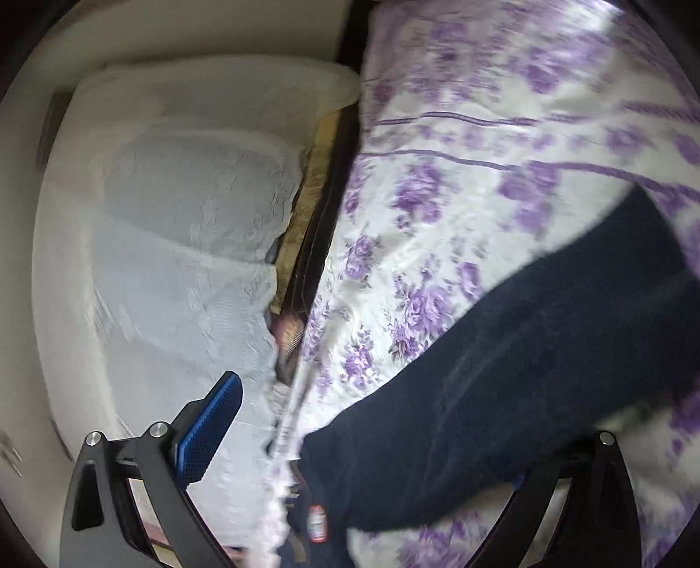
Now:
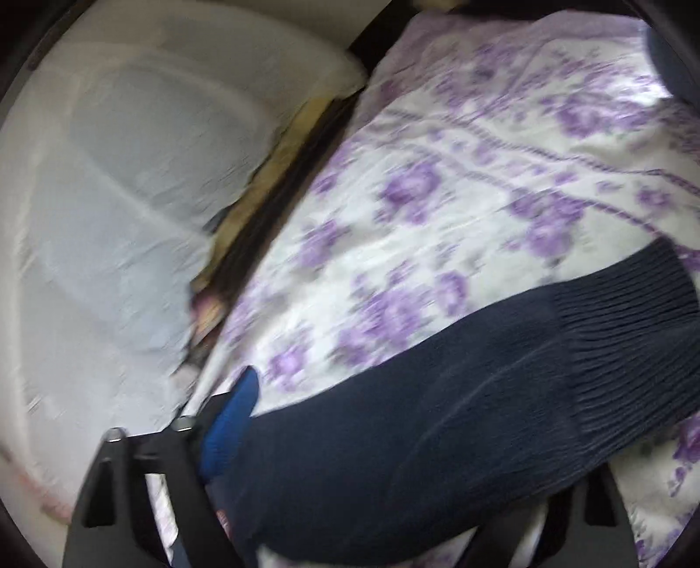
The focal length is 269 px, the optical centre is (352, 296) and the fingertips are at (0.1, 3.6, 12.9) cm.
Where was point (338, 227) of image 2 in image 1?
[371, 239]
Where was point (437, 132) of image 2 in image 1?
[427, 129]
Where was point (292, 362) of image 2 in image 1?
[362, 362]
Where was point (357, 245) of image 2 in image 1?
[390, 252]
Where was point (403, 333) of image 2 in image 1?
[438, 323]
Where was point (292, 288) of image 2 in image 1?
[348, 299]
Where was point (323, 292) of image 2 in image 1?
[373, 297]
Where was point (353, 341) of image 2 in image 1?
[406, 335]
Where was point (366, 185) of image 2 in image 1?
[383, 196]
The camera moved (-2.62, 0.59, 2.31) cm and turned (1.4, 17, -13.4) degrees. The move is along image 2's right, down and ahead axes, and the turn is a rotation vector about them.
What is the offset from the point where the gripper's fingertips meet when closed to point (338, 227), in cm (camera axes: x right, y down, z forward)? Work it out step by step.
Match in image 1: (371, 239)
Lens distortion: small
Without the rotation = (371, 239) rotated by (-1.4, -17, 13.4) degrees = (303, 242)
Disparity in x = 303 - 338 = -35 px
Pixels from centre = 303 - 352 = -49 px
Depth = (focal length * move right - pixels from centre * move ahead) / disparity = (269 * (-2.62) - (-49) * 2.31) / (-35) = (-704.78 - (-113.19)) / (-35) = -591.59 / (-35) = 16.9 cm
Right of the camera = (x - centre x) * depth / focal length = (338 - 352) * 16.9 / 269 = -0.9 cm
Down from the camera = (y - centre y) * depth / focal length = (227 - 296) * 16.9 / 269 = -4.3 cm
From the fingertips = (right, down, depth) - fingertips = (-0.9, -4.3, 16.9) - (0.1, 3.6, 12.9) = (-1.0, -7.9, 4.0) cm
Between the fingers? no
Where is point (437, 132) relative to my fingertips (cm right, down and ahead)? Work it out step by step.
Match in image 1: (427, 129)
Lens distortion: large, but it mostly cancels out here
Without the rotation = (427, 129) rotated by (-1.4, -17, 13.4) degrees = (379, 158)
Disparity in x = 379 - 437 = -58 px
Pixels from centre = 379 - 352 = 27 px
Depth = (focal length * move right - pixels from centre * move ahead) / disparity = (269 * (-2.62) - 27 * 2.31) / (-58) = (-704.78 - 62.37) / (-58) = -767.15 / (-58) = 13.2 cm
Right of the camera ~ 5.1 cm
Down from the camera ~ -9.7 cm
From the fingertips = (right, down, depth) - fingertips = (5.1, -9.7, 13.2) - (0.1, 3.6, 12.9) = (5.0, -13.3, 0.3) cm
Between the fingers? no
